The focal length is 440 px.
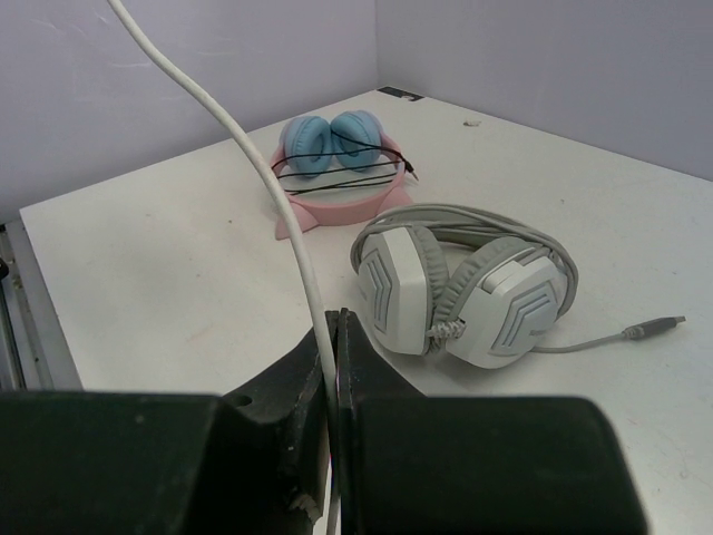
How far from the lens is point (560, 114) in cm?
65.8

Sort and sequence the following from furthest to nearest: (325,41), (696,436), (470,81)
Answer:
(325,41) → (470,81) → (696,436)

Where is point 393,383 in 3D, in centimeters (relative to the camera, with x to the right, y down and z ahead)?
(0.7, 2.2, 8.6)

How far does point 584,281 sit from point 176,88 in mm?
651

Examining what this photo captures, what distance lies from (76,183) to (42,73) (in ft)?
0.511

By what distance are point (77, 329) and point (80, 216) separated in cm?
23.5

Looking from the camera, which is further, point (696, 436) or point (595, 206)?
point (595, 206)

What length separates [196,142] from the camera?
2.468 feet

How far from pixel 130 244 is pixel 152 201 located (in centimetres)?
10.4

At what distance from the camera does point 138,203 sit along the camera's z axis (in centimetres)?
60.0

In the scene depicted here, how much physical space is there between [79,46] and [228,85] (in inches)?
8.68

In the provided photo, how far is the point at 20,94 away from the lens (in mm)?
575

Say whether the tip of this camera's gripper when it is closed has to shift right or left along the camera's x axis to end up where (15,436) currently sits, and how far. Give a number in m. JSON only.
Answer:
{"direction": "left", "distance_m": 0.019}

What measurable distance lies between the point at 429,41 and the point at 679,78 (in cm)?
41.5

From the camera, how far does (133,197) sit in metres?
0.613

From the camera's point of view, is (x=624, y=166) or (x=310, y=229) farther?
(x=624, y=166)

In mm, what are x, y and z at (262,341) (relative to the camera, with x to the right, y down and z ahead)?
(-84, 60, 386)

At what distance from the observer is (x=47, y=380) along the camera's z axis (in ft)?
1.254

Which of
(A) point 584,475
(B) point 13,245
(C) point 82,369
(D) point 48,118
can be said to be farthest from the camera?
(D) point 48,118

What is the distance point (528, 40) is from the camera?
64.6 centimetres

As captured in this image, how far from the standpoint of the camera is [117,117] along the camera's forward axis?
0.660 m

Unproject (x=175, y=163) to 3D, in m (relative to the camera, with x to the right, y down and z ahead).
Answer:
(-0.290, -0.177, 0.693)

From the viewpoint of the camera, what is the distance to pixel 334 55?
0.841 m

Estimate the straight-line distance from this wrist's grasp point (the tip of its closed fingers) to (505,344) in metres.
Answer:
0.179

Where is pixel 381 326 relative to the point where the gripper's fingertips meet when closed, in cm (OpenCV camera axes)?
(2.4, 2.2, 17.2)

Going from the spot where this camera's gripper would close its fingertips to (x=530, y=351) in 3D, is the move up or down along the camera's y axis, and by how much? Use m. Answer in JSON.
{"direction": "down", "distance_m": 0.047}
